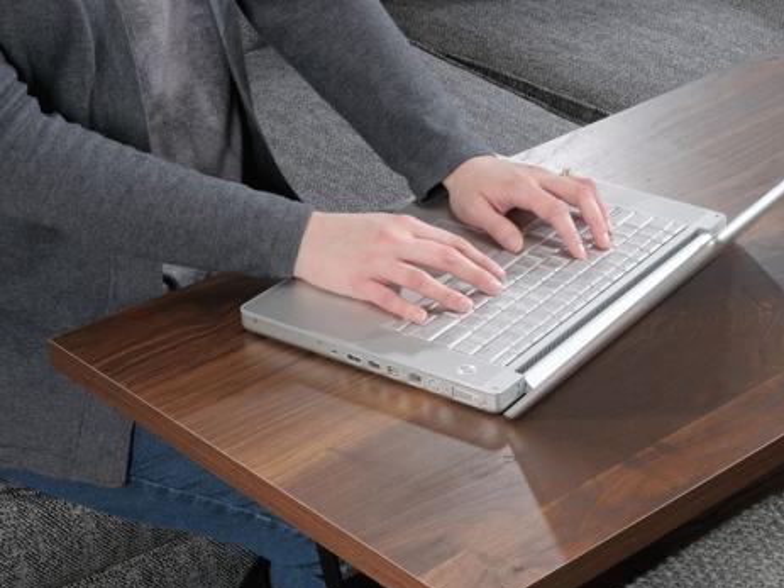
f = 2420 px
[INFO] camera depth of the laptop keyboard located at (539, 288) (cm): 166
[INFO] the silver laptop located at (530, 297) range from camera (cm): 164
